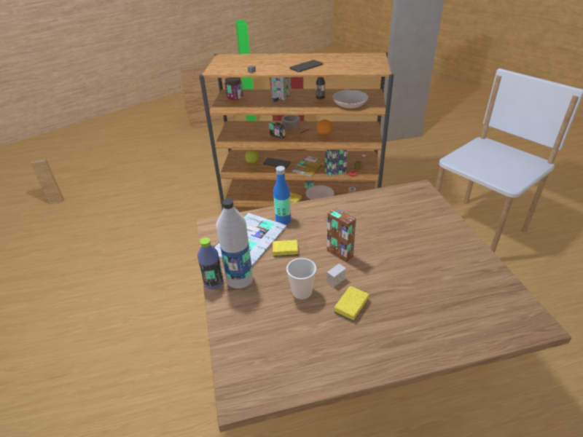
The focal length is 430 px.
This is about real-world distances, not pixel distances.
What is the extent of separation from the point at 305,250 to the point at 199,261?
38.4 cm

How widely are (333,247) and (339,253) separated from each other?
0.027 meters

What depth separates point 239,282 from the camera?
53.43 inches

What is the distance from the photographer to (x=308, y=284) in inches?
50.53

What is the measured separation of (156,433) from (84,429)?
29.1cm

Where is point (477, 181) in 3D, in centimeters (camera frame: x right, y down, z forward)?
(92.9, -18.4, 214.3)

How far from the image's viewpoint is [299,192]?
255.5 cm

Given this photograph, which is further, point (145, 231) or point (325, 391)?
point (145, 231)

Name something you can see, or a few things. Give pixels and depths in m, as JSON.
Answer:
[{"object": "box", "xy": [340, 234], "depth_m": 1.397}, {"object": "bottle", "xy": [282, 198], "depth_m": 1.543}, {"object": "sponge", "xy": [351, 303], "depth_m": 1.275}]

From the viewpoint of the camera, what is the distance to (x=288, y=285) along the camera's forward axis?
1375 mm

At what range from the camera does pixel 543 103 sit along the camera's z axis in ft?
6.982

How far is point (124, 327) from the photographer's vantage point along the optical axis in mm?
2064

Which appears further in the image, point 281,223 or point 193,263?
point 193,263

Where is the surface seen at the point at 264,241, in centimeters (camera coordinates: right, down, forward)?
(-9.7, 8.2, 153.2)

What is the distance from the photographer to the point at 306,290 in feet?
4.264

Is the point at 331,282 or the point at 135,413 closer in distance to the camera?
the point at 331,282

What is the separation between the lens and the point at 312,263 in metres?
1.309

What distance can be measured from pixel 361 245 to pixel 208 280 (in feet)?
1.775
